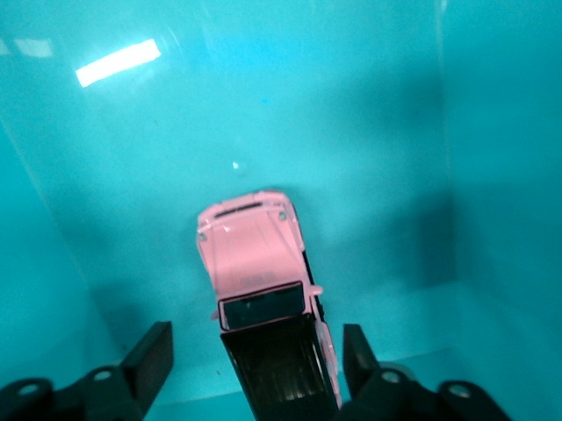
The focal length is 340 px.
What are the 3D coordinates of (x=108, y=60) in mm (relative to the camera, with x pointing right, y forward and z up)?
(-86, 166, 75)

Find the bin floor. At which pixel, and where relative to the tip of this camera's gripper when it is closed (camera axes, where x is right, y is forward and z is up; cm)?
(369, 132), offset (5.7, 1.7, 10.2)

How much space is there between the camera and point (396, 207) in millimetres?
195

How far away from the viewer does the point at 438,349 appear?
0.230 m

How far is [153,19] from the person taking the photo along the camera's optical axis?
161mm

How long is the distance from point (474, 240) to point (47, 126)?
23.1cm

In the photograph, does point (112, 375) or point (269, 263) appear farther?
point (269, 263)

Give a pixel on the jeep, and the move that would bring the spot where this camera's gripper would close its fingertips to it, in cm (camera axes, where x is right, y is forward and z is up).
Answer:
(255, 254), offset (-0.3, 0.8, 3.8)

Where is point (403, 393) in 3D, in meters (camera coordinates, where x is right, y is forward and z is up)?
(0.036, 0.101, -0.054)

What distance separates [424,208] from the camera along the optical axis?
0.640 feet

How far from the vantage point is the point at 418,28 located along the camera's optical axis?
0.164 meters

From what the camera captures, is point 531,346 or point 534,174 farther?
point 531,346

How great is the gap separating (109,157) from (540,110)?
7.64 inches

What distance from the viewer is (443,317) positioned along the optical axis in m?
0.220

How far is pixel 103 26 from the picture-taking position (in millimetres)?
161

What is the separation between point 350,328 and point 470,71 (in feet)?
0.407

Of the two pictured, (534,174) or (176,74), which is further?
(176,74)

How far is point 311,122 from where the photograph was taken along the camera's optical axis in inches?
7.04

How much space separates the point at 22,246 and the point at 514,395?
26.2cm
